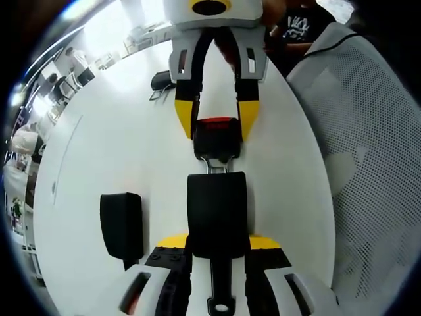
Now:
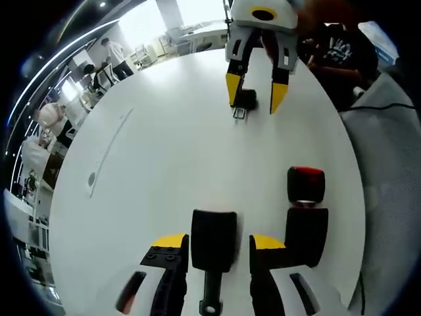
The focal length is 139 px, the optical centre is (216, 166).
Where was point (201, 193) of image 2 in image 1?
[117, 180]
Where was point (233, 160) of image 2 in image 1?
[143, 143]
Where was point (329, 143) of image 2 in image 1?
[262, 105]
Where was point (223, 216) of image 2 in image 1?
[119, 199]
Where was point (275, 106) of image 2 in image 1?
moved
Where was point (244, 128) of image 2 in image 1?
[159, 109]
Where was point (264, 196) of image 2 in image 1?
[170, 175]
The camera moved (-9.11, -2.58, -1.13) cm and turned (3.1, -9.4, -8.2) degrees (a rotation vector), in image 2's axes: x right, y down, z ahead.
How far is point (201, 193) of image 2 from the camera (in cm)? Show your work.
In image 1: (117, 180)
Lens distortion: too large to triangulate
Estimated depth ≈ 18.6 cm
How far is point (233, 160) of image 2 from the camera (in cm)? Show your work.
In image 1: (143, 143)
Lens distortion: too large to triangulate
Estimated depth ≈ 19.9 cm
